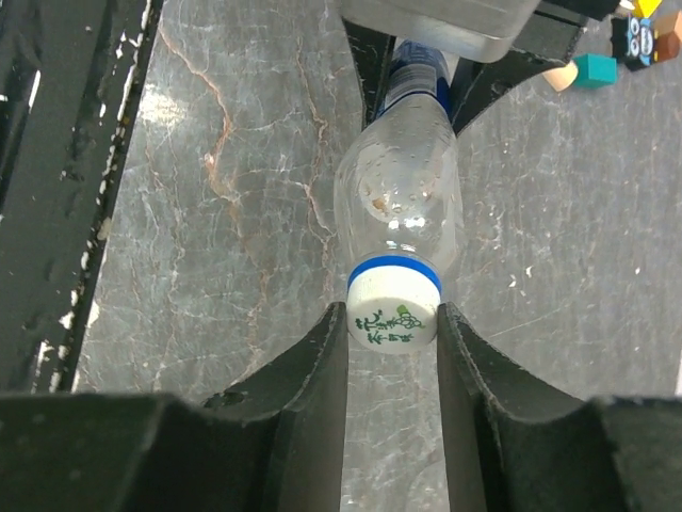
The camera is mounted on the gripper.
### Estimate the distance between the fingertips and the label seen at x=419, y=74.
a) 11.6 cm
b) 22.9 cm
a

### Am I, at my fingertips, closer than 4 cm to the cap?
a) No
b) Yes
b

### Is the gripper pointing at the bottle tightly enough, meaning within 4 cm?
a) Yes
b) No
a

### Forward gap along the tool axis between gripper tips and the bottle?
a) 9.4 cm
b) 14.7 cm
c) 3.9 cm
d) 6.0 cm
c

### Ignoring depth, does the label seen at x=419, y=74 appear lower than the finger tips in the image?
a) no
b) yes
a

